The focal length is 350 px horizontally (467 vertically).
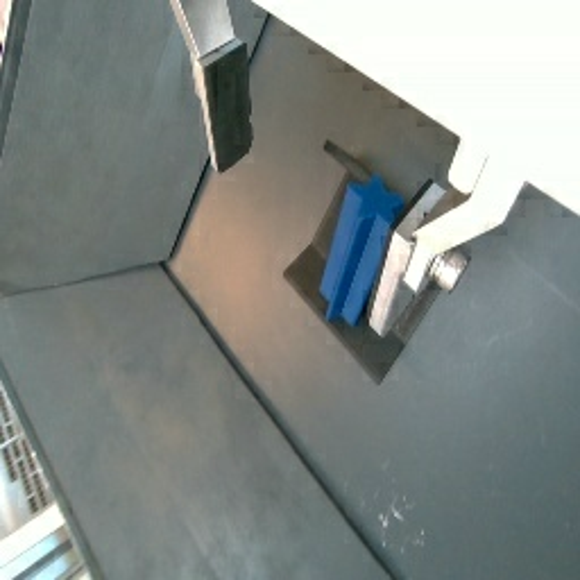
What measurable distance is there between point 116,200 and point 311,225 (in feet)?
0.79

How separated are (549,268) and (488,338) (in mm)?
61

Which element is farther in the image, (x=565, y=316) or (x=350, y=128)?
(x=350, y=128)

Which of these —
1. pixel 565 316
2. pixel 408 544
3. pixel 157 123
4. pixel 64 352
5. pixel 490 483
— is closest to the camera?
pixel 565 316

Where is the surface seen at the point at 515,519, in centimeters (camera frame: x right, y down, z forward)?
(19.8, 14.7, 29.9)

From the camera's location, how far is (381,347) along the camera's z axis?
0.32 meters

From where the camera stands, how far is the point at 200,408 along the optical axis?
403mm

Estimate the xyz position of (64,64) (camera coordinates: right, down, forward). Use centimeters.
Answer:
(-22.9, -17.7, 36.6)

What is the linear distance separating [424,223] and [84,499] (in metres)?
0.40

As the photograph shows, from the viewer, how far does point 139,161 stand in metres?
0.41

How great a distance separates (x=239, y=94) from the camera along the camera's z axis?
0.15 metres

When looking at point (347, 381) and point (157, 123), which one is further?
point (157, 123)

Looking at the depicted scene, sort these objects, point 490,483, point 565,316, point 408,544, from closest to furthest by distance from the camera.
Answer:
1. point 565,316
2. point 490,483
3. point 408,544

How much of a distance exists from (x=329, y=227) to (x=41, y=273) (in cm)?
37.4

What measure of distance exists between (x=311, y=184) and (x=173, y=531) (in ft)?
0.99

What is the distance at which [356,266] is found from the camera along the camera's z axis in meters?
0.28

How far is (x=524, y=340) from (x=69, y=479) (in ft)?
1.48

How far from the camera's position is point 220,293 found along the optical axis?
0.44m

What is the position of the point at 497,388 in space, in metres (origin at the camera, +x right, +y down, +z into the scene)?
(0.182, 0.063, 0.299)

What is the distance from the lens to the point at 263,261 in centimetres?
40.3

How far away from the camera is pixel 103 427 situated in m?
0.39

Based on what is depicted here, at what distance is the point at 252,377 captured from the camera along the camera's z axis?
16.58 inches

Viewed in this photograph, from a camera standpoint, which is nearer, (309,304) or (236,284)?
(309,304)
